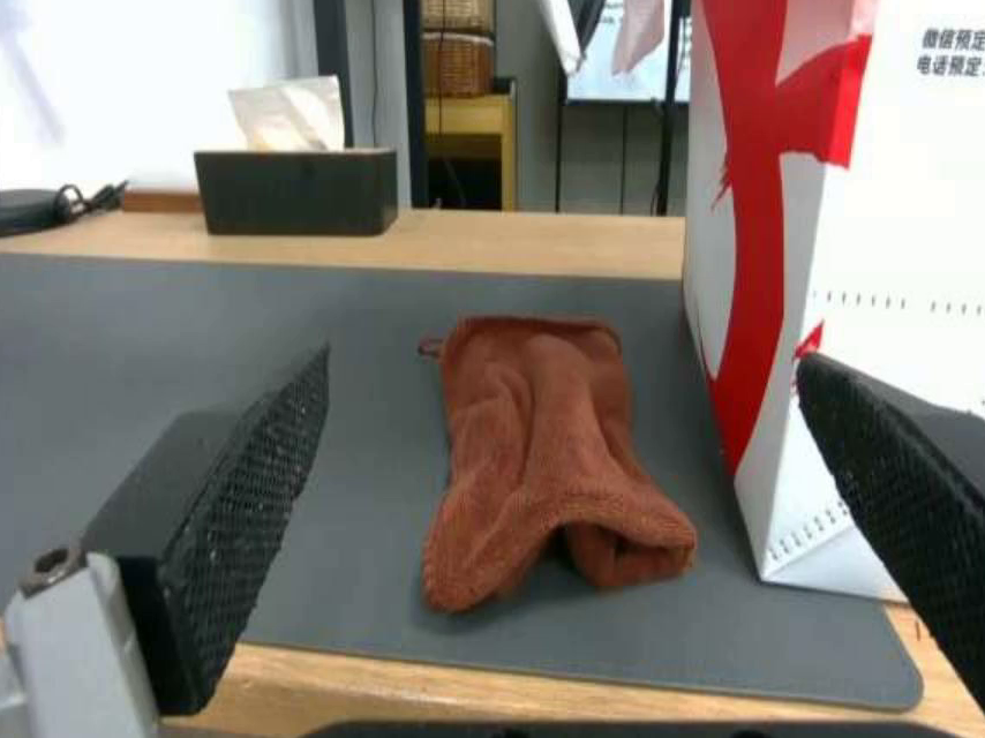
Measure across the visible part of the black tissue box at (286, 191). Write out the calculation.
Real size ≈ 24.5 cm
Opposite edges: (200, 191), (396, 191)
Size in the image = 396 - 200 = 196 px
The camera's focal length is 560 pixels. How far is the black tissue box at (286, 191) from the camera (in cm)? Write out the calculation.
Depth = focal length * real size / size in the image = 560 * 24.5 / 196 = 70.0 cm
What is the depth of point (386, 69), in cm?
119.3
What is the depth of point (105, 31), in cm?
83.7
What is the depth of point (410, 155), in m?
1.34
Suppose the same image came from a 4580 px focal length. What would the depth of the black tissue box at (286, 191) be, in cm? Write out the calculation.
Depth = focal length * real size / size in the image = 4580 * 24.5 / 196 = 572.5 cm
